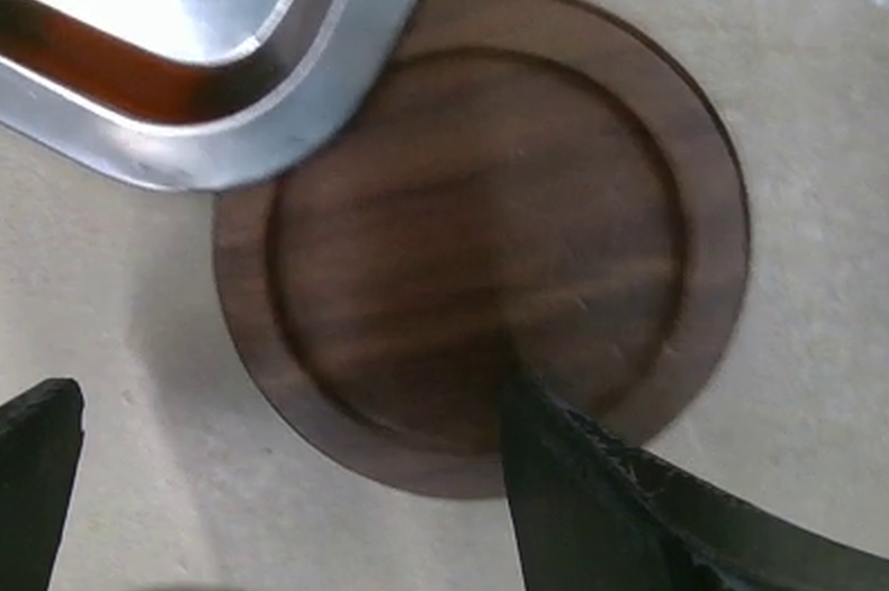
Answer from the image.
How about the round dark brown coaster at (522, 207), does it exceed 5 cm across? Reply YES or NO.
YES
